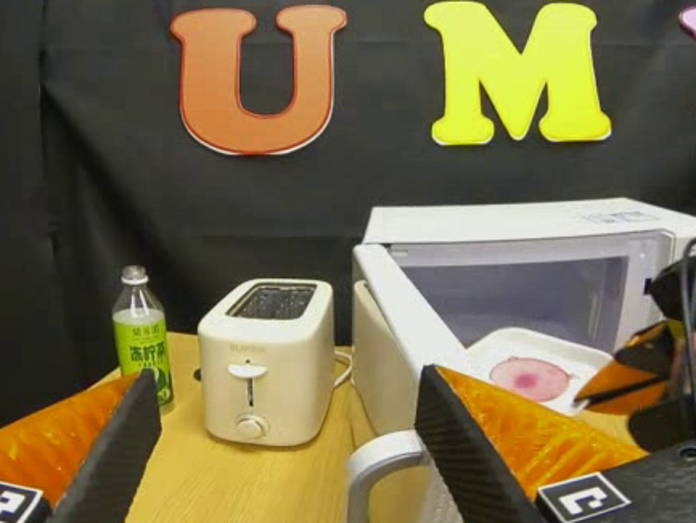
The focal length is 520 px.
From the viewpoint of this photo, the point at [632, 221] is 56.9 cm away.
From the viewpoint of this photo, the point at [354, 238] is 92.9 cm away.
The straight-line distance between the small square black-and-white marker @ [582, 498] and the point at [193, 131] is 91.7 cm.
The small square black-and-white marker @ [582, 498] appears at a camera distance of 8.2 cm.
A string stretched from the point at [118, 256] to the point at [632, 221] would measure 88.5 cm.
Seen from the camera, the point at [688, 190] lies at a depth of 87.0 cm.
